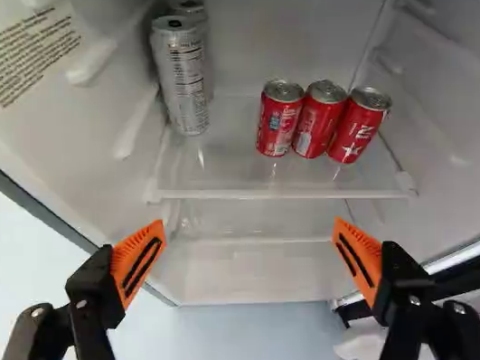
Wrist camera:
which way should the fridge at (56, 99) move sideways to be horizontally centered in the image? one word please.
Right
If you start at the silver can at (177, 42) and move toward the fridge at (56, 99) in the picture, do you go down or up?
Down
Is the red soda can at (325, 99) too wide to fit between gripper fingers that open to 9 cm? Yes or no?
No
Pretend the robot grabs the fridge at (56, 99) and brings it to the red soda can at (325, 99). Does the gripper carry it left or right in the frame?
Right
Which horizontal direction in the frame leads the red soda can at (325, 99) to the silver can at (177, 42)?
Left
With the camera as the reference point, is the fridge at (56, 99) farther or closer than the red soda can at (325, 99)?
Closer
